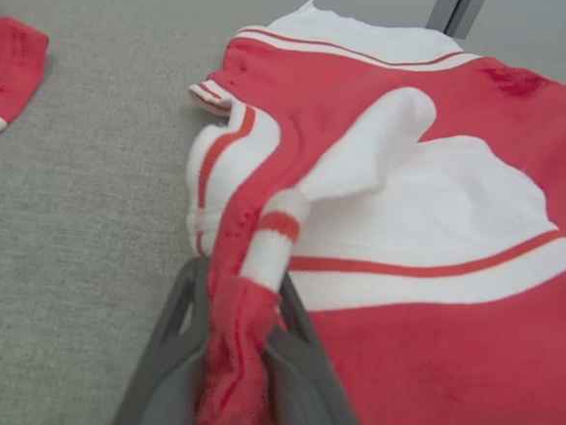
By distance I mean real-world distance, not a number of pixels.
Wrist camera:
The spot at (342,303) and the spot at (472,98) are 18.3 centimetres apart.
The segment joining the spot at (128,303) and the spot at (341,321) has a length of 6.7 centimetres.
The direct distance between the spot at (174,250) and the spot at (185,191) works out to 2.9 centimetres.
